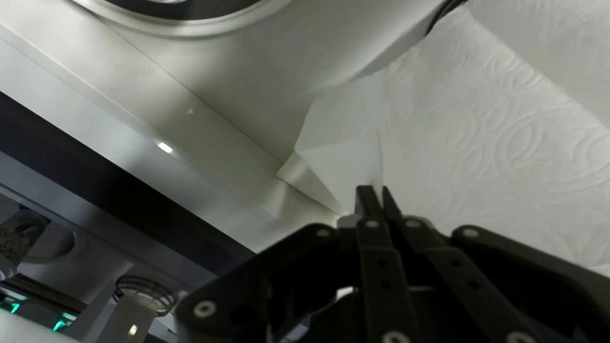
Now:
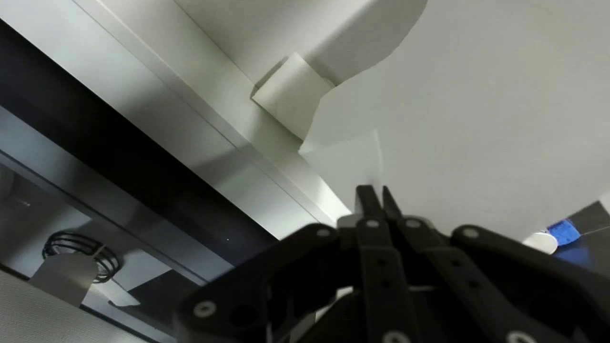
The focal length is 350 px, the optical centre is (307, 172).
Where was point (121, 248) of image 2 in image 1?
[171, 286]
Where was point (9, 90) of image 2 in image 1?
[85, 183]
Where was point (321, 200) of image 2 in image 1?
hidden
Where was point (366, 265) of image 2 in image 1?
on the gripper
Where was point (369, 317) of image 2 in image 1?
on the gripper
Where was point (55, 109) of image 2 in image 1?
[120, 194]
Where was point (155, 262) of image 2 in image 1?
hidden
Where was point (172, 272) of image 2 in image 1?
hidden
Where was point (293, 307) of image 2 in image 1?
on the gripper
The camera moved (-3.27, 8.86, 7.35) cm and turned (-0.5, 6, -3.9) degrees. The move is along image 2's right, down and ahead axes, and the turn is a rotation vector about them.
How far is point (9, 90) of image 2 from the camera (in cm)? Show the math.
In image 1: (85, 183)
Lens distortion: small
Without the rotation = (85, 183) rotated by (0.5, -6, 3.9) degrees = (30, 163)
Parallax in y = 163 - 90 = 73 px
Pixels from centre = 163 - 172 = -9 px
Depth = (focal length * move down - pixels from centre * move ahead) / parallax = (350 * 8.86 - (-9) * 7.35) / 73 = (3101 - (-66.15)) / 73 = 3167.15 / 73 = 43.4 cm
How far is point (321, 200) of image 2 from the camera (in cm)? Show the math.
In image 1: hidden, so can't triangulate
Depth by eye ≈ 48.1 cm
